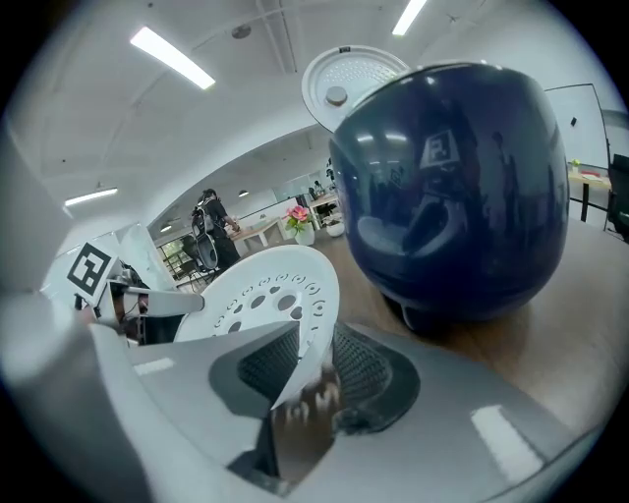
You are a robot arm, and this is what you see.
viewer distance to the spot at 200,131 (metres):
2.12
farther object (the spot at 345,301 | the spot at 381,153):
spot at 345,301
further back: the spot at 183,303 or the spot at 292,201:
spot at 292,201
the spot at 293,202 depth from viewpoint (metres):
2.72
